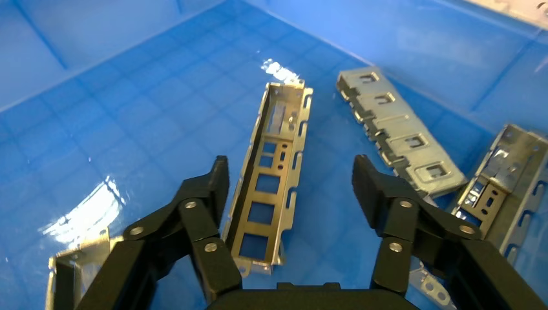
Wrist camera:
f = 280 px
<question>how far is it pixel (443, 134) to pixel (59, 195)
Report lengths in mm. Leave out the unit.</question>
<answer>255</answer>
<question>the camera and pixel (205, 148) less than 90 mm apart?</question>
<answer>No</answer>
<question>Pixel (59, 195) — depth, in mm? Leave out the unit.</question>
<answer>167</answer>
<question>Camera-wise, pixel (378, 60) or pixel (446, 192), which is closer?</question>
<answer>pixel (446, 192)</answer>
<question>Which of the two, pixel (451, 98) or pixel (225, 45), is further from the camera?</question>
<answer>pixel (225, 45)</answer>
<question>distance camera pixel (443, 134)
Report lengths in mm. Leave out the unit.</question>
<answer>199</answer>
